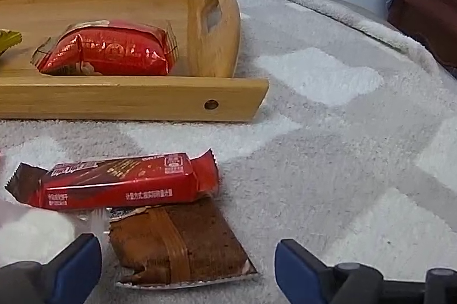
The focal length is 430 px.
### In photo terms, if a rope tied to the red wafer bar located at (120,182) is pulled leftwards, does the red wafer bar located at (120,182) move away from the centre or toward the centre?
Away from the centre.

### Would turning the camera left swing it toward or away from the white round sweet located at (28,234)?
Toward.

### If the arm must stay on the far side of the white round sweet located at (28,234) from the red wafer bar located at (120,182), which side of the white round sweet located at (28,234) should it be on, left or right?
Left.

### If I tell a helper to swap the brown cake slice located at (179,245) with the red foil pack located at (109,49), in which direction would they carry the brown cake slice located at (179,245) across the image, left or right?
Left.

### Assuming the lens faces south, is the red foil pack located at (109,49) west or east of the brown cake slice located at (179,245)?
East.

